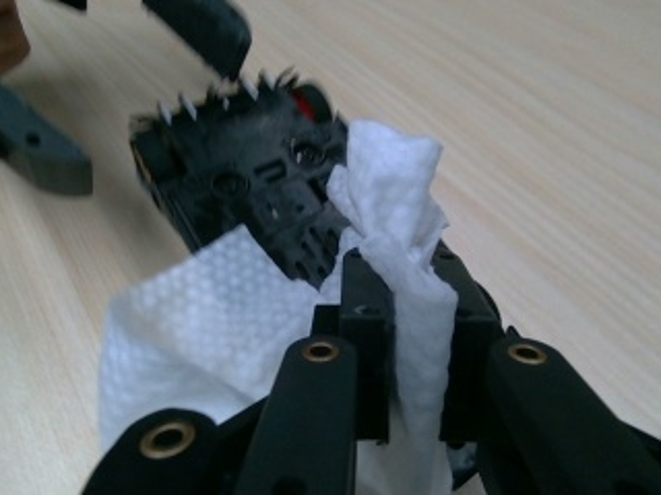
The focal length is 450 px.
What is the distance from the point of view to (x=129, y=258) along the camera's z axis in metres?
0.17

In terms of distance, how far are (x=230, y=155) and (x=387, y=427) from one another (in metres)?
0.10

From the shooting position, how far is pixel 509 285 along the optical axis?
0.16m

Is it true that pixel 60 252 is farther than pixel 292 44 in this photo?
No

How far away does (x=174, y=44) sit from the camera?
0.25 m

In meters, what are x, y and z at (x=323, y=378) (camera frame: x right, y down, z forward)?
(-0.001, 0.019, 0.064)

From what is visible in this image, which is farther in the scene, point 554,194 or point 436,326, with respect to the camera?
point 554,194

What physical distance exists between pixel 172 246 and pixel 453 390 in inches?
4.91

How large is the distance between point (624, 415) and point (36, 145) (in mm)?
176

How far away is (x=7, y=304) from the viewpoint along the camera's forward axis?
157mm

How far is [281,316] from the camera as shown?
3.97 inches

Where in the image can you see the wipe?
[215, 331]

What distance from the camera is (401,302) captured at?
0.08 metres

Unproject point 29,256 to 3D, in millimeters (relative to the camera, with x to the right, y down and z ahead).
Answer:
(-110, 3, 168)

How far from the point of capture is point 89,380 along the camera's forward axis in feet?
0.46

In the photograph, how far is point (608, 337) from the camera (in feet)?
0.47

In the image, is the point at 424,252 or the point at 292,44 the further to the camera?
the point at 292,44

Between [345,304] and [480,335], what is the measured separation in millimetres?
24
